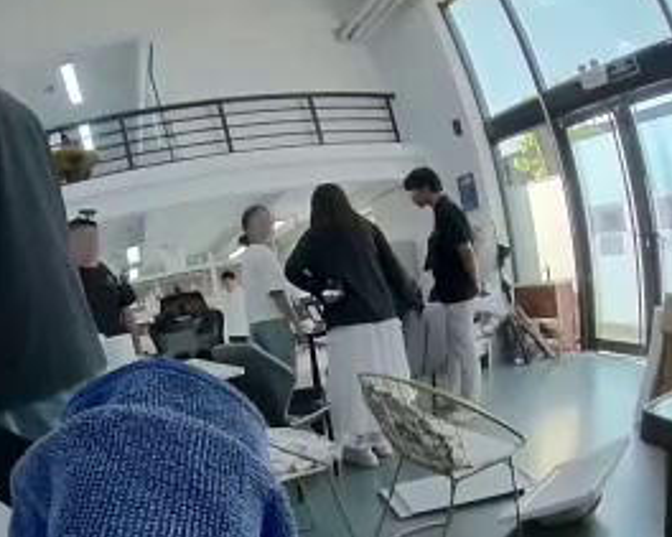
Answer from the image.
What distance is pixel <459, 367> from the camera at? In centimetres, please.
Looks like 269.4 centimetres.
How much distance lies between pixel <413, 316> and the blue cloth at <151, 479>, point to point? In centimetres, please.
The distance is about 233.1 centimetres.
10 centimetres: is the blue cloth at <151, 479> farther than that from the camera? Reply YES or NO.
NO
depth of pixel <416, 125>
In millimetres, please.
The depth is 5996 millimetres.
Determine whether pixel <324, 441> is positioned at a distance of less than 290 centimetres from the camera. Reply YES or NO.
YES
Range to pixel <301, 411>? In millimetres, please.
Pixel <301, 411> sits about 1810 millimetres away.
